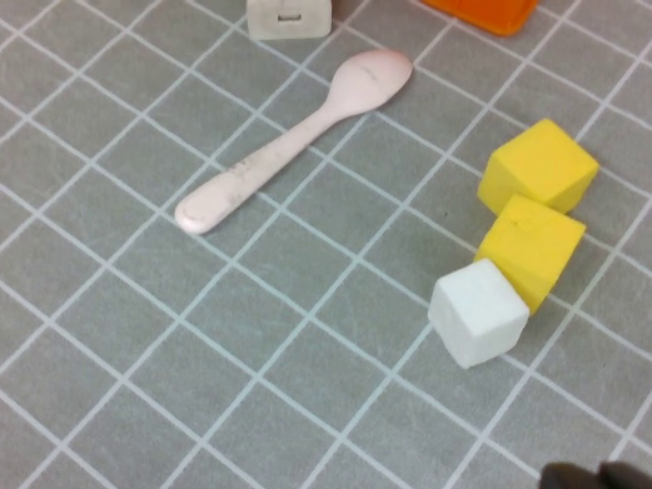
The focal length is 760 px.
Q: If x were measured rightward from the left edge, which of the white cube located at [477, 313] and the image centre would have the higher x, the centre or the object?
A: the object
Q: If you ran np.flipud on the photo, which side would the white cube located at [477, 313] appear on, right or left?
A: right
